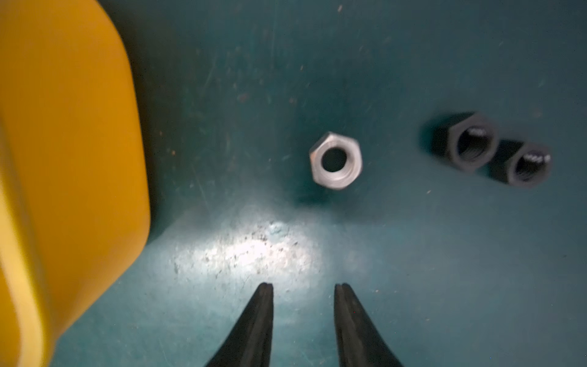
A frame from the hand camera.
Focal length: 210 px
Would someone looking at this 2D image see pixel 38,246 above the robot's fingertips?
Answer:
Yes.
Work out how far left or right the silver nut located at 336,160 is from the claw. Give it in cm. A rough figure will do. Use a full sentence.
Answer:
The arm's lateral step to align the jaws with the silver nut located at 336,160 is 2 cm right.
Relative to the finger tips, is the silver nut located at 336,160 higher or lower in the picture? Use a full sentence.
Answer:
The silver nut located at 336,160 is higher in the picture.
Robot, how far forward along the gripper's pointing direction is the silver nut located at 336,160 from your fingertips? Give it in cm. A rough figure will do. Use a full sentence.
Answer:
Depth-wise, along the approach, the silver nut located at 336,160 lies in front of the fingers by 4 cm.
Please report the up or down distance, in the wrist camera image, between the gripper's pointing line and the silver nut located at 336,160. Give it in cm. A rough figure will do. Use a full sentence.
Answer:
In the eye-in-hand camera, the up/down gap between the gripper's aim and the silver nut located at 336,160 is 5 cm up.
